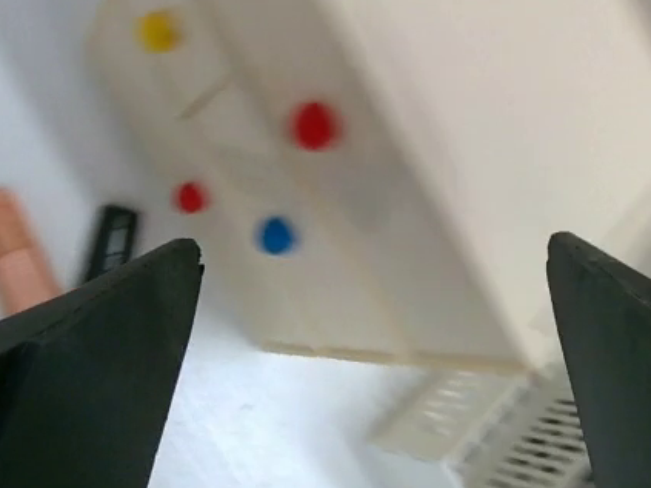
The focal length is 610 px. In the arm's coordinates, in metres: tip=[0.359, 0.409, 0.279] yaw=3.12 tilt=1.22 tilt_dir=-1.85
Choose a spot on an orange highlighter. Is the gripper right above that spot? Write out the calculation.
Orange highlighter: at (19, 271)
Spot straight below the gripper: (136, 300)
Error right in the image ~ -0.063 m
Error up in the image ~ 0.014 m
Image right, in the arm's axes = (cos(yaw), sin(yaw)) = (cos(3.12), sin(3.12)) = (-1.000, 0.022)
Image up, in the arm's axes = (-sin(yaw), cos(yaw)) = (-0.022, -1.000)
Move = error right * image right + error up * image up = -0.063 * (-1.000, 0.022) + 0.014 * (-0.022, -1.000) = (0.063, -0.015) m
Goal = tip + move = (0.359, 0.409) + (0.063, -0.015) = (0.422, 0.394) m
Length of the move = sqrt(0.063**2 + (-0.015)**2) = 0.065 m
Lined up (within 0.02 m)? 0.065 >= 0.02, so no
